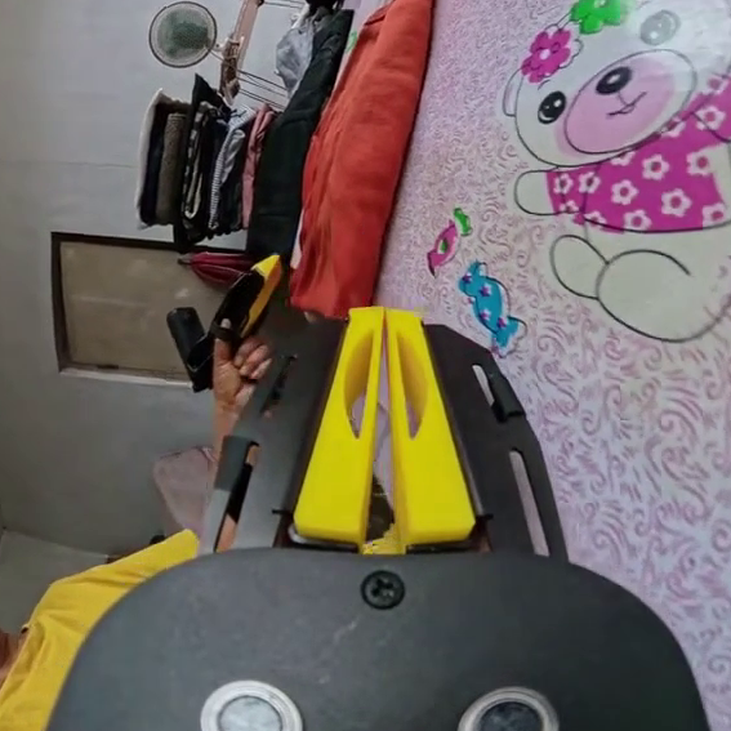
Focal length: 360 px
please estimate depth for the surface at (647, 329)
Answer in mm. Approximately 82 mm.
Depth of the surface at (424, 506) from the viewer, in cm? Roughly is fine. Approximately 7 cm.
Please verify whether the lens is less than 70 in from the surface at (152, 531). No.
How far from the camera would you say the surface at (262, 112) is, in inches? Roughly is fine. Approximately 35 in.
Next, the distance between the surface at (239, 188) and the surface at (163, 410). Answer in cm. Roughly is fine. Approximately 199 cm.
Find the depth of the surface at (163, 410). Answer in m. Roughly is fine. Approximately 2.42 m.
